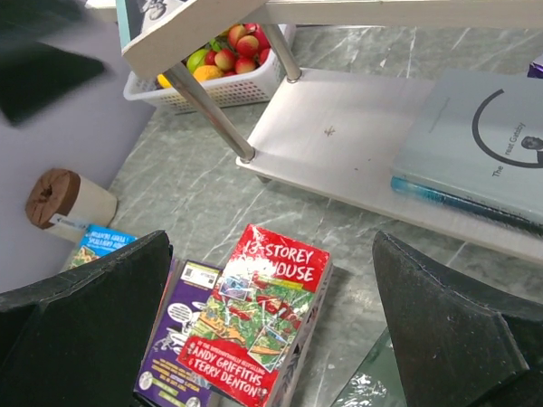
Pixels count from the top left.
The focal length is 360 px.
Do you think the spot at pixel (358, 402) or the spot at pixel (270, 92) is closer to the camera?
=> the spot at pixel (358, 402)
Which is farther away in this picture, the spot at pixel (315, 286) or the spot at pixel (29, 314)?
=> the spot at pixel (315, 286)
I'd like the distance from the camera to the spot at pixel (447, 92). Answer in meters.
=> 0.397 m
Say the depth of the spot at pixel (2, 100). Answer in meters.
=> 0.242 m
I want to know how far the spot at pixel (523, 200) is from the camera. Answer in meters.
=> 0.315 m
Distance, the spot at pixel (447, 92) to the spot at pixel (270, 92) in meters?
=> 0.326 m
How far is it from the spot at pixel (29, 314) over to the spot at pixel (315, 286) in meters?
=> 0.382 m
